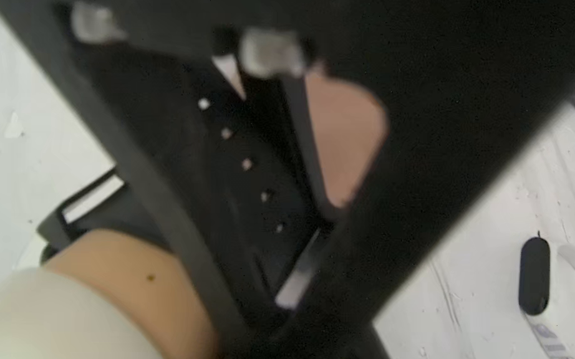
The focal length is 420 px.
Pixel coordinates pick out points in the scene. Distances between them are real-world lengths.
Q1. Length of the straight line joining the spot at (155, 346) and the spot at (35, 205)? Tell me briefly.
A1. Looks like 10.1 cm.

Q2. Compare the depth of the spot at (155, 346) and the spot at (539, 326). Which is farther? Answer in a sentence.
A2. That would be the spot at (539, 326).

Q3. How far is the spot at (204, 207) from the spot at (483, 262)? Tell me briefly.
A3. About 23.2 cm apart.

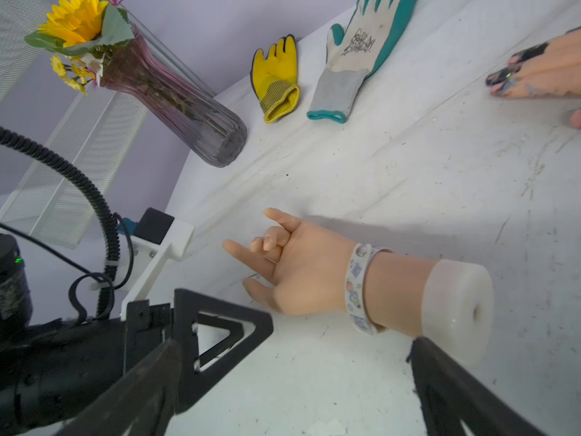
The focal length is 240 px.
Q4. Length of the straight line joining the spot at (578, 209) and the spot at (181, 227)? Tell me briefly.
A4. Looks like 29.4 cm.

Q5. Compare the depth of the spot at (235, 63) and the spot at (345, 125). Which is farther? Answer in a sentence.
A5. That would be the spot at (235, 63).

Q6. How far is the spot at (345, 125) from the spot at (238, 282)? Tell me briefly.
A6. About 23.6 cm apart.

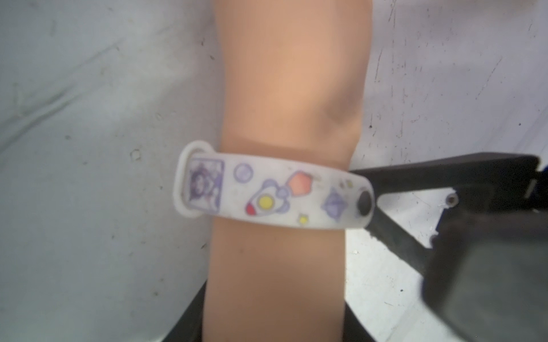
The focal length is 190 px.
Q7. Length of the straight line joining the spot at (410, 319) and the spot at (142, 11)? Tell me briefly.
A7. Looks like 23.5 cm.

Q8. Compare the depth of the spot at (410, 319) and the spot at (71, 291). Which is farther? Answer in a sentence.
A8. That would be the spot at (410, 319).

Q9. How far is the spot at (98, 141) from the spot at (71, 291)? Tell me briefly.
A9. About 5.3 cm apart.

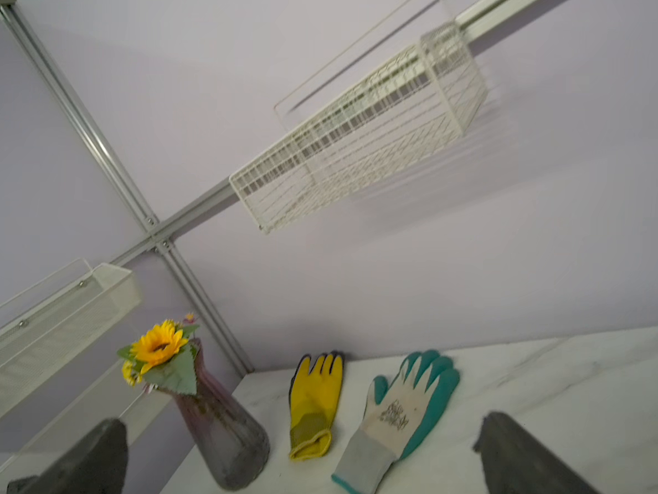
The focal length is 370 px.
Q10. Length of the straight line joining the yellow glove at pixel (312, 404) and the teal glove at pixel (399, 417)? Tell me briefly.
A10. Looks like 16.5 cm.

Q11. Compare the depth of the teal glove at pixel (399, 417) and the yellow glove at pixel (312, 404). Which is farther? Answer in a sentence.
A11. That would be the yellow glove.

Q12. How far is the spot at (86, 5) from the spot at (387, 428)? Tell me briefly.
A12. About 83.9 cm apart.

